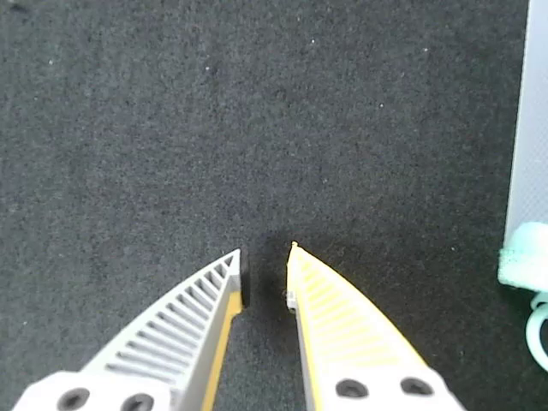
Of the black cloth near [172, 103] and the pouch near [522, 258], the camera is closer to the pouch.
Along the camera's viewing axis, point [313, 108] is 0.15m out.
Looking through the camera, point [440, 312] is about 0.15m away.
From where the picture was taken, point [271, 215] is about 0.15m away.
